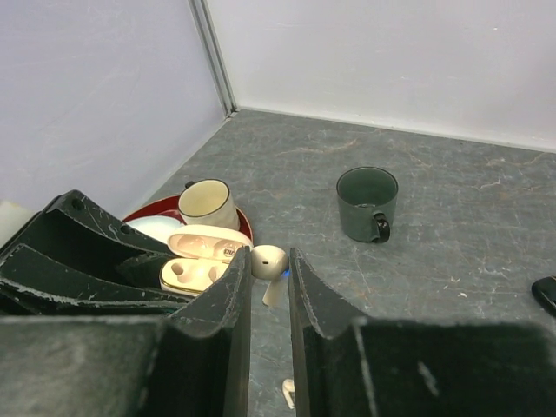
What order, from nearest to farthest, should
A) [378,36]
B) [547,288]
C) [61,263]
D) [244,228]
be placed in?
[61,263]
[547,288]
[244,228]
[378,36]

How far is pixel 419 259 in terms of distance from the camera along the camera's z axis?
50.5 centimetres

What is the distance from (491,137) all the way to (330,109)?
34.8cm

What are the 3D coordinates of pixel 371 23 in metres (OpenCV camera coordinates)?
(0.181, -0.353, 0.642)

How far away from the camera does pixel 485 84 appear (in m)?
0.618

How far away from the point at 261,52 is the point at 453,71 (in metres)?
0.425

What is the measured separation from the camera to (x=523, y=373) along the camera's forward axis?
31 mm

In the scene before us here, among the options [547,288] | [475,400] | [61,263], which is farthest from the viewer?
[547,288]

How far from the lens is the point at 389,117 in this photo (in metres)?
0.755

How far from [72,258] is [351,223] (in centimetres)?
39.8

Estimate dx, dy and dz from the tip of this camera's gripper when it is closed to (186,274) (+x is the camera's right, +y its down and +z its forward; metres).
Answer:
(-0.051, 0.018, 0.050)

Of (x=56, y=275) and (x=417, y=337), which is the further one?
(x=56, y=275)

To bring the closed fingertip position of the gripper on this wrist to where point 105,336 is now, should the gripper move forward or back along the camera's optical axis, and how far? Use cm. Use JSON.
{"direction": "back", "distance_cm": 11.6}

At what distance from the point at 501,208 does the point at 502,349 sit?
0.616 m

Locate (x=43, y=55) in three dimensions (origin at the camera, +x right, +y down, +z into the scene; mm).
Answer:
(-382, -253, 552)

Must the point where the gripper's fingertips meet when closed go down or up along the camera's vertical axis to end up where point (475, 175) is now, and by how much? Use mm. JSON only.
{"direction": "up", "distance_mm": 80}

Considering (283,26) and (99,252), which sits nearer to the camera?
(99,252)

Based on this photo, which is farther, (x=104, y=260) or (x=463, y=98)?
(x=463, y=98)

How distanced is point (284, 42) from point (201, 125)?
0.307m

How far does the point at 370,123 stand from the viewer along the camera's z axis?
765 mm

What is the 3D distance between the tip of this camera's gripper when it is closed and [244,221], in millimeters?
446

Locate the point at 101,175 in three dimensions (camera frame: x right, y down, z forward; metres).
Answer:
(-0.361, -0.070, 0.695)

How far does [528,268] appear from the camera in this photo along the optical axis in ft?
1.525

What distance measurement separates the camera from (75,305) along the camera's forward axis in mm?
174

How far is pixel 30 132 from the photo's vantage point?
0.564m

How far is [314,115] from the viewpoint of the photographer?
838 mm

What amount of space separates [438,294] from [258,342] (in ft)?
0.836
